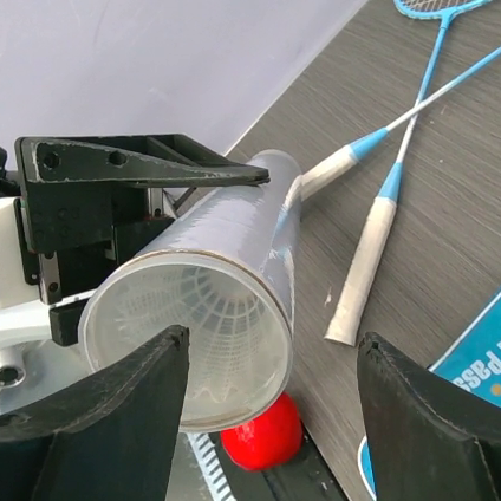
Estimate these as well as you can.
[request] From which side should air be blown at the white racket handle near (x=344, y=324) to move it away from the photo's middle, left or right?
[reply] Left
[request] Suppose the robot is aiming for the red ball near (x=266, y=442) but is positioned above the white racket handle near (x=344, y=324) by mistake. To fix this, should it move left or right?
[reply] Left
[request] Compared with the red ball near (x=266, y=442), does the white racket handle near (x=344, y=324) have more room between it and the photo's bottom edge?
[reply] Yes
